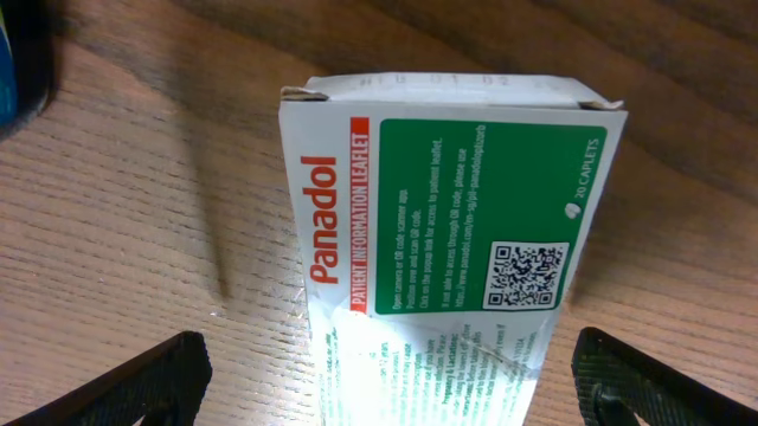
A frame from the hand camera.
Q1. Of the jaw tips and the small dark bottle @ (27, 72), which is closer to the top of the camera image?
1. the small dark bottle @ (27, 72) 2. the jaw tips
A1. 1. the small dark bottle @ (27, 72)

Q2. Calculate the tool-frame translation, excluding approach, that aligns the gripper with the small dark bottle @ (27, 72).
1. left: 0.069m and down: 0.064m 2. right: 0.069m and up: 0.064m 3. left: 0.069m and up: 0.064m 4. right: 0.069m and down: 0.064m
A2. 3. left: 0.069m and up: 0.064m

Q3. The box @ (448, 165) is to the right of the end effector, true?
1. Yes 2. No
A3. 1. Yes

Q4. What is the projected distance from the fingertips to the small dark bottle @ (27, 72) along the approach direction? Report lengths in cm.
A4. 0.9cm

